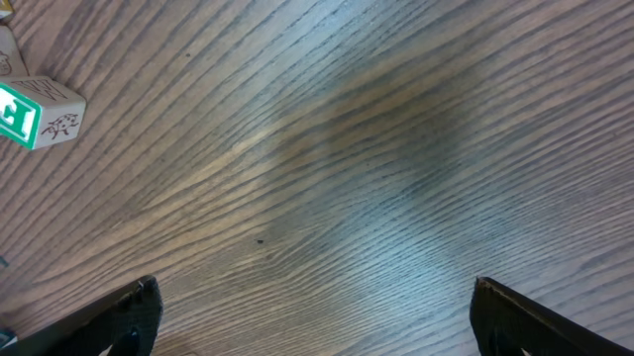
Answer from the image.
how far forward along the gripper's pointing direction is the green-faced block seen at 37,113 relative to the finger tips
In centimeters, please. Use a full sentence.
Measured along the approach axis, the fingertips are short of the green-faced block seen at 37,113 by 9.9cm.

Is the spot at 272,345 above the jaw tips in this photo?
No.

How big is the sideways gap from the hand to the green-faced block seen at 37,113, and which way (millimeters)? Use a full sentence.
Measured left/right from the fingertips, the green-faced block seen at 37,113 sits 151mm left.

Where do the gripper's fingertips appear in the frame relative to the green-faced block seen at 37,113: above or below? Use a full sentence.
The gripper's fingertips appear below the green-faced block seen at 37,113 in the frame.

